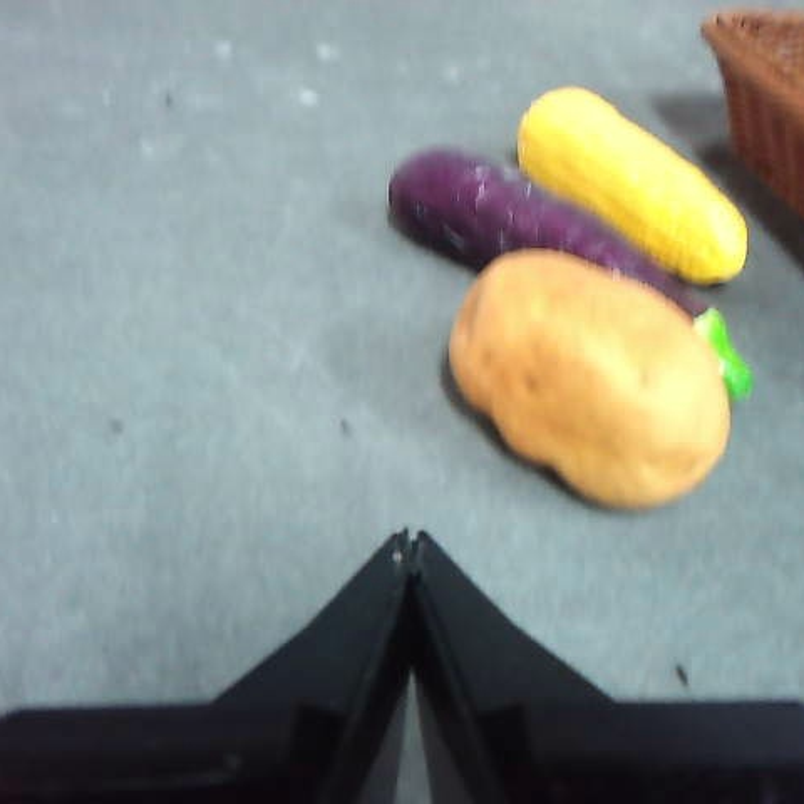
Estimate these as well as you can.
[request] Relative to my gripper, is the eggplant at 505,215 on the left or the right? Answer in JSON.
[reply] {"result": "right"}
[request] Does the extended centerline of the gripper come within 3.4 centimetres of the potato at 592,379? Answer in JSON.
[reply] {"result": false}
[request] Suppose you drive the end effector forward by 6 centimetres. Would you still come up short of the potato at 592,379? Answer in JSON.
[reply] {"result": true}
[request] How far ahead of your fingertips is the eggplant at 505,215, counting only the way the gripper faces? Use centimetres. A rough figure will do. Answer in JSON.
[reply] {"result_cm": 19}
